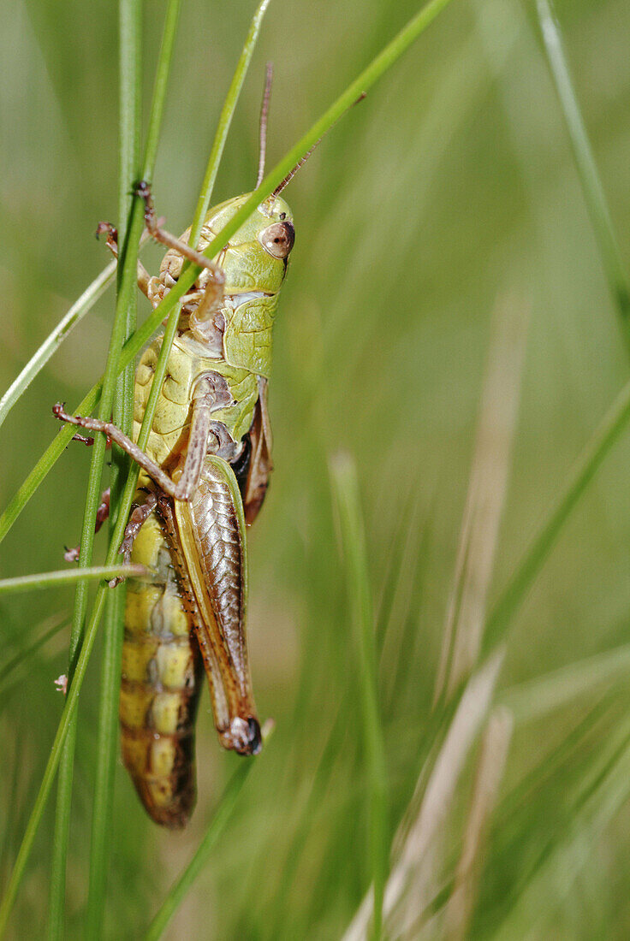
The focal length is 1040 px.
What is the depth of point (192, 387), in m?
0.030
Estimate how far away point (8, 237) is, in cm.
3.7
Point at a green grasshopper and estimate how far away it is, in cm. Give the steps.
Location: (200, 500)
Endpoints: (167, 821), (263, 110)
Apparent size = √((263 - 167)² + (821 - 110)²) = 717 px
Actual size ≈ 2.1 cm
Distance = focal length · actual size / apparent size = 1040 · 2.1 / 717 = 3.0 cm
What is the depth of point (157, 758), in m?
0.031
